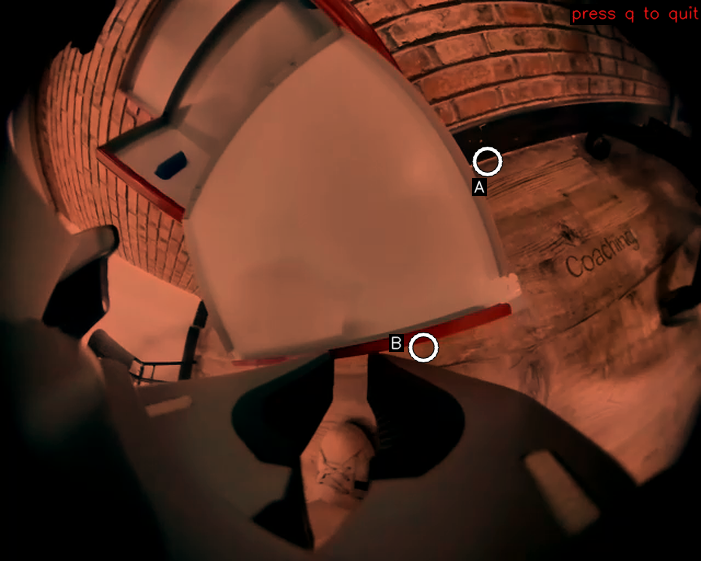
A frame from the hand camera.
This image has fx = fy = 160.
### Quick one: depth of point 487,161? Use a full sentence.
Along the camera's viewing axis, point 487,161 is 287 mm out.

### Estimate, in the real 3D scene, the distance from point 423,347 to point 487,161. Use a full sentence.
The distance separating point 423,347 and point 487,161 is roughly 455 mm.

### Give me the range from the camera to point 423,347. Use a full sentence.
Point 423,347 has a depth from the camera of 231 mm.

